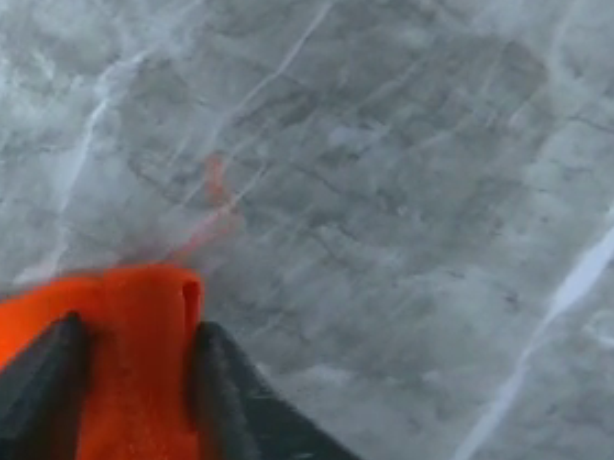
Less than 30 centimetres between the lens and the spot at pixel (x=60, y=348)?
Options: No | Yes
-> Yes
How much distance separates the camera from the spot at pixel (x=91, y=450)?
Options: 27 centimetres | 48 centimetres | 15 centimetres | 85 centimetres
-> 15 centimetres
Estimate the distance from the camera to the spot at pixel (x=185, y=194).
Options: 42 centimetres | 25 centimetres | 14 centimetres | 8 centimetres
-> 14 centimetres
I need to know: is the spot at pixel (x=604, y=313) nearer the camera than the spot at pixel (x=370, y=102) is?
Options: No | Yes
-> No
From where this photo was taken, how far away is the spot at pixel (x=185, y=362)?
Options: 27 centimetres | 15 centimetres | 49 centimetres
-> 15 centimetres
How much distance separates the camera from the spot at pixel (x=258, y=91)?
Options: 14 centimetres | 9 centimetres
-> 14 centimetres
